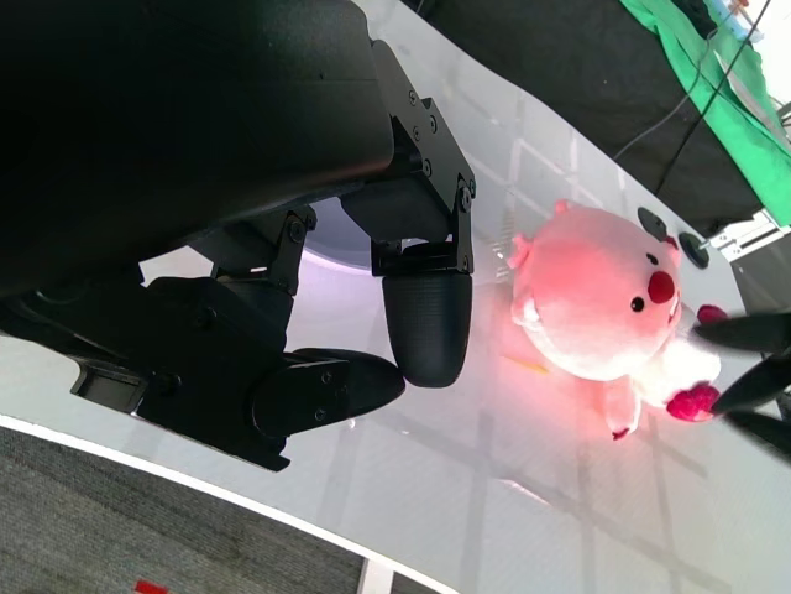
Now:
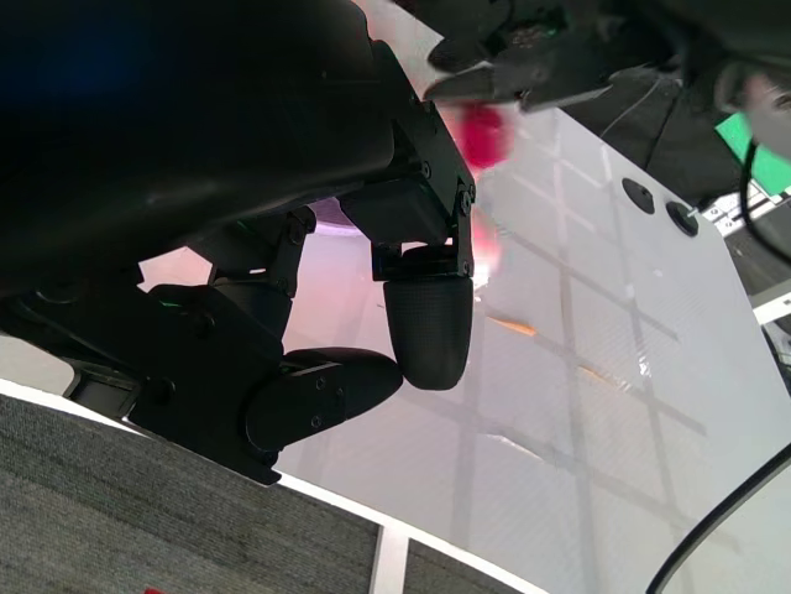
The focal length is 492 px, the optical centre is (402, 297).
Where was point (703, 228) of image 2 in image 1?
[713, 259]
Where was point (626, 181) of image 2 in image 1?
[641, 210]
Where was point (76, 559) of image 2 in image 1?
[71, 548]
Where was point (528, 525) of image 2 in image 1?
[533, 572]
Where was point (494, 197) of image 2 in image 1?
[514, 228]
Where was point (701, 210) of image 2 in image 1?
[710, 238]
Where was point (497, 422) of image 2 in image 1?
[508, 466]
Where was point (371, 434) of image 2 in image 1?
[388, 481]
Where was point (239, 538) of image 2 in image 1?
[232, 534]
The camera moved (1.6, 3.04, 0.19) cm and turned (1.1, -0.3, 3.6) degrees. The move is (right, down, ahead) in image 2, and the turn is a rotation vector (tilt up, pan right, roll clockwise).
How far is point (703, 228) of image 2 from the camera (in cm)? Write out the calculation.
Same point in image 1: (713, 259)
Lens distortion: small
Corrected for the turn = (713, 259) rotated by (-1.1, 0.3, -3.6) degrees = (713, 249)
Disparity in y = 249 - 228 = 21 px
Pixels from centre = 249 - 297 = -48 px
Depth = (focal length * move down - pixels from centre * move ahead) / disparity = (492 * 3.04 - (-48) * 0.19) / 21 = (1495.68 - (-9.12)) / 21 = 1504.8 / 21 = 71.7 cm
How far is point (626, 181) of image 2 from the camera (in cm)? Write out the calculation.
Same point in image 1: (641, 210)
Lens distortion: small
Corrected for the turn = (641, 210) rotated by (-1.1, 0.3, -3.6) degrees = (638, 205)
Disparity in y = 205 - 181 = 24 px
Pixels from centre = 205 - 297 = -92 px
Depth = (focal length * move down - pixels from centre * move ahead) / disparity = (492 * 3.04 - (-92) * 0.19) / 24 = (1495.68 - (-17.48)) / 24 = 1513.16 / 24 = 63.0 cm
